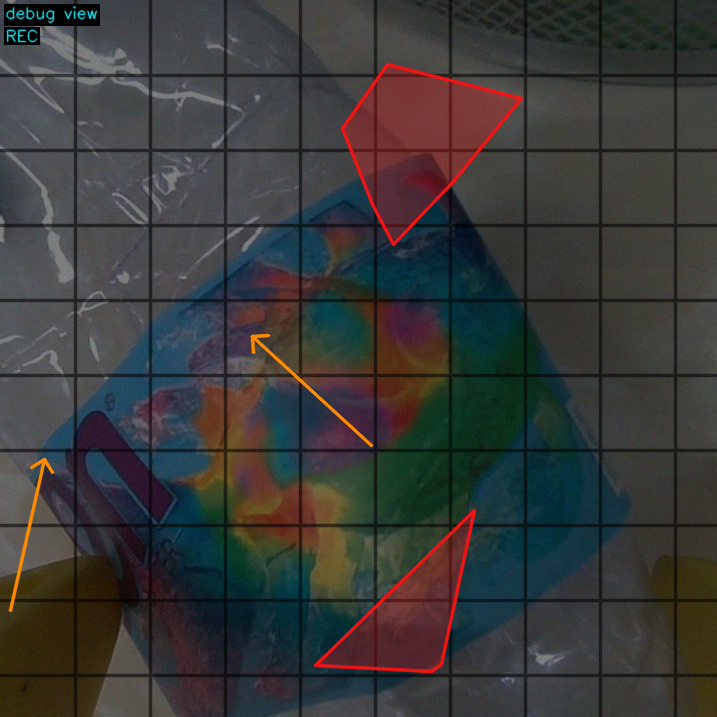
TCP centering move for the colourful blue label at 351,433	0.00 m to the left and 0.04 m up.
